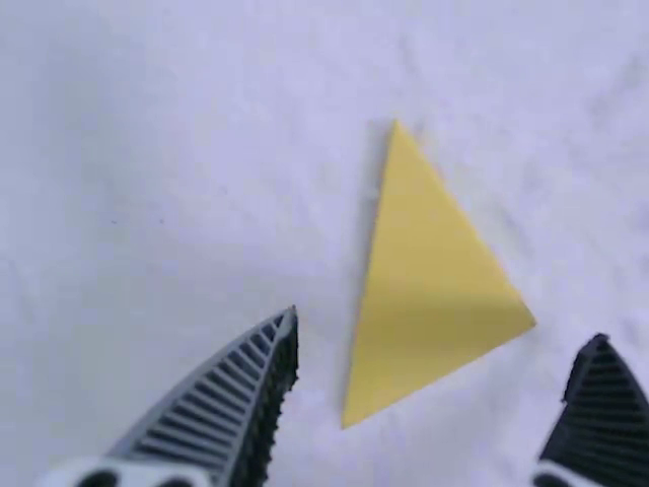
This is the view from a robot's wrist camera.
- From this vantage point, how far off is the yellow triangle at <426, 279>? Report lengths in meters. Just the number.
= 0.14
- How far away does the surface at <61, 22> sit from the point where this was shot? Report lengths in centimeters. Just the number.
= 15
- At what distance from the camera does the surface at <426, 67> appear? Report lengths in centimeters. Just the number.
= 13
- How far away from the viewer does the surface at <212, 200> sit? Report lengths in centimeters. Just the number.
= 15
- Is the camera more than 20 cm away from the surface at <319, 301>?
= No.
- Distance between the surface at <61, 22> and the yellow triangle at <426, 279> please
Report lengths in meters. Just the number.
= 0.14
